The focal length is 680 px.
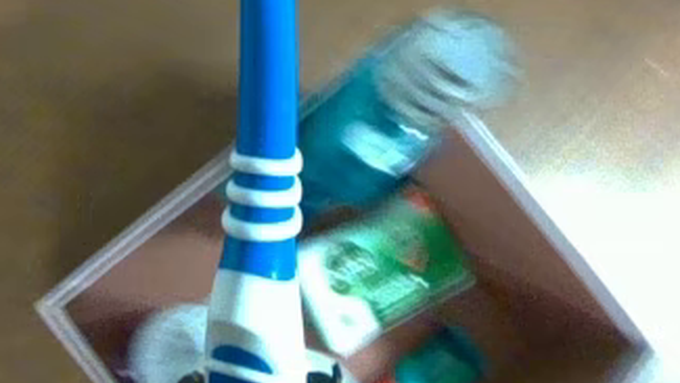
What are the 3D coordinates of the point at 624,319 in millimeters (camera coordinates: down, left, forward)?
(58, -128, 327)

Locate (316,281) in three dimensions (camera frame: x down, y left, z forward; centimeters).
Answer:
(4.4, 1.2, 33.5)

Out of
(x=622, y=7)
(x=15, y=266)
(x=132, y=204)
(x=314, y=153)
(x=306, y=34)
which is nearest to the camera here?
(x=314, y=153)

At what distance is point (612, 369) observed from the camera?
1.100 ft

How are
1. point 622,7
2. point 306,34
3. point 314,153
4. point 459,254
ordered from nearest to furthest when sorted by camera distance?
point 314,153, point 459,254, point 306,34, point 622,7

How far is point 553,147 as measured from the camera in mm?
443

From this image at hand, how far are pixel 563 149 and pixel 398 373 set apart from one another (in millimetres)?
184

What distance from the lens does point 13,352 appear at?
30.6 cm

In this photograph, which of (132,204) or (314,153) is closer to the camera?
(314,153)

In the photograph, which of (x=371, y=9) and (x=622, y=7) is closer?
(x=371, y=9)

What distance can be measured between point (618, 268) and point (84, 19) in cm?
35.1

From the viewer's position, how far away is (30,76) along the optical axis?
0.332 meters

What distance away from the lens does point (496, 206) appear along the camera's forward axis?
33.8 centimetres

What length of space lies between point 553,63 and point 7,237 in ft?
1.139

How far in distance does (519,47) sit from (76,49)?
275 mm

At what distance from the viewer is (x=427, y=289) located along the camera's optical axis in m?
0.355

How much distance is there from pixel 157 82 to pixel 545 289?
0.227m

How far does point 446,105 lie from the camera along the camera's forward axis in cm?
21.4

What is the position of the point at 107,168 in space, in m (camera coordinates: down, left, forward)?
(-0.012, 0.119, 0.338)

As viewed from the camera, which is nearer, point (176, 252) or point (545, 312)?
point (176, 252)

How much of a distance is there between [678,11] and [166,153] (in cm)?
38.3

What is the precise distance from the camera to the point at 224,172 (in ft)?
0.889

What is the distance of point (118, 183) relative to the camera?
13.32 inches
